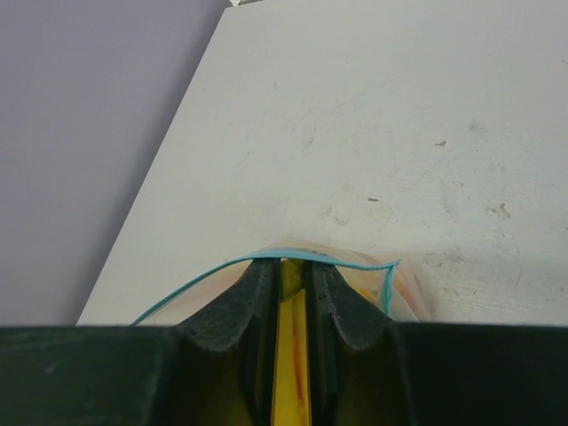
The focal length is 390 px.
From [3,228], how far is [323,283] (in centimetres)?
53.4

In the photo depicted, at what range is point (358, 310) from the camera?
87 millimetres

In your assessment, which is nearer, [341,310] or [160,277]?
[341,310]

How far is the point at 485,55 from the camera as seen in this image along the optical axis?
417mm

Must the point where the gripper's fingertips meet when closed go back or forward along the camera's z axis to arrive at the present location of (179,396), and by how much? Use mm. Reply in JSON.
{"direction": "back", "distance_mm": 111}

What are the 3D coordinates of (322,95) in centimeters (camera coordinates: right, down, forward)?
(5.2, -15.8, 51.4)

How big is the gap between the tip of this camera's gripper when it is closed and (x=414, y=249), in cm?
25.2

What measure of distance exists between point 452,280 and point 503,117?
17.5 cm

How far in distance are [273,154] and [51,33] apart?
332 millimetres

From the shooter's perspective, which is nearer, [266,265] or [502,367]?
[502,367]

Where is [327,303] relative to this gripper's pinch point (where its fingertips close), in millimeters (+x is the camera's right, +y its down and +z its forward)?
(7, 4, -57)

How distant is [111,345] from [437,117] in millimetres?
439

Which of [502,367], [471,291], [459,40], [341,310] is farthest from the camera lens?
[459,40]

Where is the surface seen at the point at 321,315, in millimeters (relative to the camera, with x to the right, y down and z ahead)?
(9, 23, 87)

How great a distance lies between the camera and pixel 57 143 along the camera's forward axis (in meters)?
0.537

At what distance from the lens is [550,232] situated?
0.316m

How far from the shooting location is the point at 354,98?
1.589 feet

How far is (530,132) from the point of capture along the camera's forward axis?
357 mm

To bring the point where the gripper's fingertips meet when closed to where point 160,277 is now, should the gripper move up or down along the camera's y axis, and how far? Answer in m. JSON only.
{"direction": "down", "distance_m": 0.069}

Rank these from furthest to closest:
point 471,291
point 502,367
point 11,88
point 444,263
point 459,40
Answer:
1. point 11,88
2. point 459,40
3. point 444,263
4. point 471,291
5. point 502,367

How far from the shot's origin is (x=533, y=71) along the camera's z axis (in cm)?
38.0

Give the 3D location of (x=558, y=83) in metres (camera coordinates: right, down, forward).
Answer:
(0.270, -0.127, 0.363)

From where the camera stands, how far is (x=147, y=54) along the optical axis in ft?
2.071

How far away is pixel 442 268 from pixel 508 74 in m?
0.221

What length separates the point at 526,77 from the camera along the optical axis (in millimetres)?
382

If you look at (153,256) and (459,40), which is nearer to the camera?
(459,40)

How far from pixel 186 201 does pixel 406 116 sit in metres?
0.320
